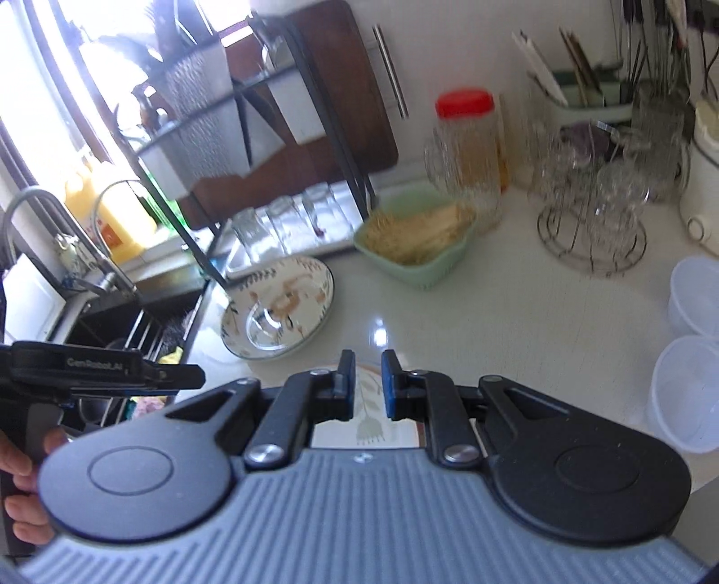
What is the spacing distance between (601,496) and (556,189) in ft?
1.383

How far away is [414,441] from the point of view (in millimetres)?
280

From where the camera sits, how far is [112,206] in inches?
25.74

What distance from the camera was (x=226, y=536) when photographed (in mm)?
33

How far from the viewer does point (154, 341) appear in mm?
670

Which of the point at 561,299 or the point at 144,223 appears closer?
the point at 561,299

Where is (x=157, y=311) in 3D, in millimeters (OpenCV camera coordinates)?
(-489, 84, 669)

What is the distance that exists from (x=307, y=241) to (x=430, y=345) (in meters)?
0.288

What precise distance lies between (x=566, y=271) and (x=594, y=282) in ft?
0.136

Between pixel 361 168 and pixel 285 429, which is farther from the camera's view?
pixel 361 168

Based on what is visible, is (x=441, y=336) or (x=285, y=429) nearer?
(x=285, y=429)

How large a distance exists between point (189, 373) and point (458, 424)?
0.198m

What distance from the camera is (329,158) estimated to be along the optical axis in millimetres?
500

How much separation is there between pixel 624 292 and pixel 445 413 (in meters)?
0.390

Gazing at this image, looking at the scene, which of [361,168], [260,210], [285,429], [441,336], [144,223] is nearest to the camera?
[285,429]

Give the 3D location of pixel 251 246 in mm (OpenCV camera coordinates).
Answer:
(-209, -56, 591)

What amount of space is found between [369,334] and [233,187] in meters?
0.344

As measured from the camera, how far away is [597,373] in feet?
0.874

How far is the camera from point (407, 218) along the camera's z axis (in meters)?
0.428

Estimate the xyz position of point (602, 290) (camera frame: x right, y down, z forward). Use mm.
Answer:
(297, 19, 326)

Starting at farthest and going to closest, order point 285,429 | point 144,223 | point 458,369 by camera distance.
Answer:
point 144,223 > point 458,369 > point 285,429

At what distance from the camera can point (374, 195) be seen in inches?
24.18

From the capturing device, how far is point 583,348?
291mm
